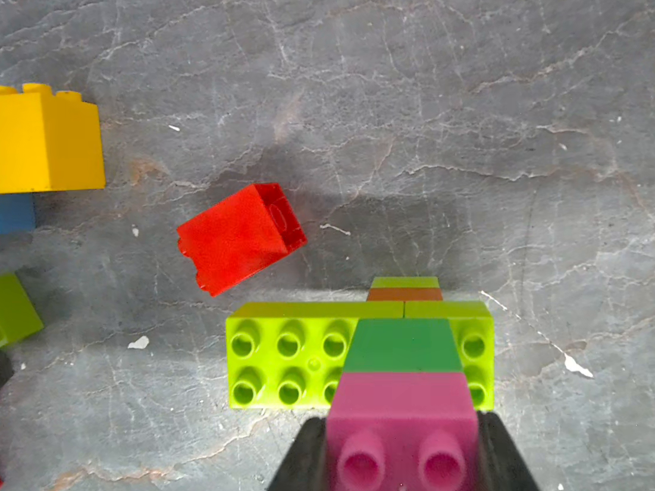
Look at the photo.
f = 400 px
- Ranking pixel (605,167) and pixel (17,220) by distance from the camera, which comes out farther? Format: JSON
- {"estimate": "pixel (17,220)"}
- closer to camera: pixel (219,239) or pixel (59,386)? Format: JSON
- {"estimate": "pixel (219,239)"}
- From the camera's point of view, is pixel (632,377) or pixel (240,431) farther away? Format: JSON
- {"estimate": "pixel (240,431)"}
- Please report the distance between the lens and pixel (124,69). [centimeters] Roughly is fine. Format: JSON
- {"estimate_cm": 21}
